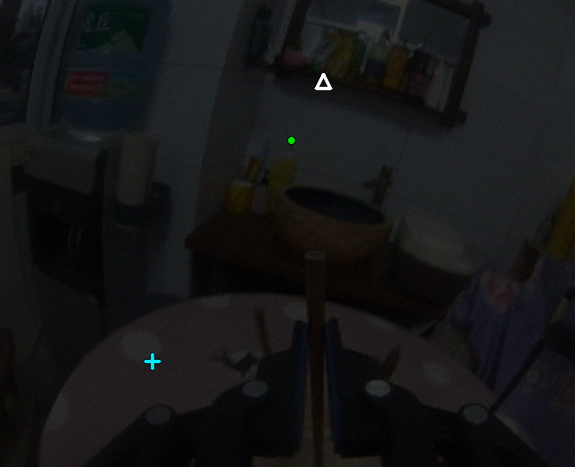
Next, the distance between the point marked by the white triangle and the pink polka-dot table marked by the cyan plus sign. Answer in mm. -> 1088 millimeters.
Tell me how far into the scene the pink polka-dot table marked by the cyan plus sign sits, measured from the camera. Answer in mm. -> 443 millimeters.
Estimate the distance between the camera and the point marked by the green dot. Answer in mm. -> 1201 millimeters.
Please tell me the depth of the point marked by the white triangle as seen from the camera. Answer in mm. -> 1106 millimeters.
